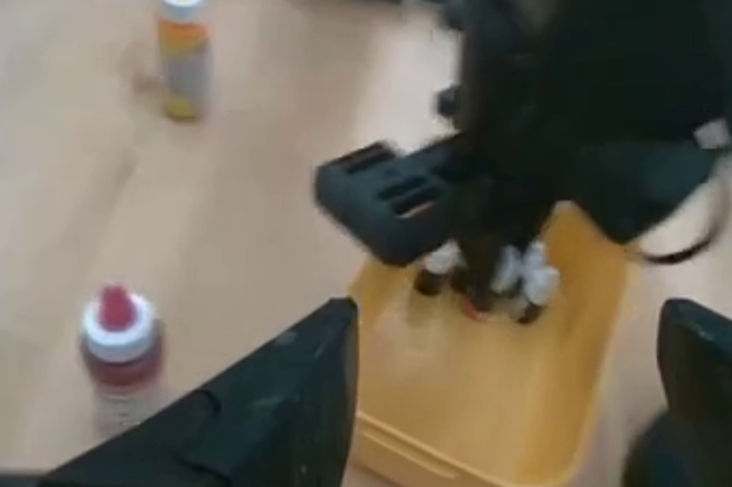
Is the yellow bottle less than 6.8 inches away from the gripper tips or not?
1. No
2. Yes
1

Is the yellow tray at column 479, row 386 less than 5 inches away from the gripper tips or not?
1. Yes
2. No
2

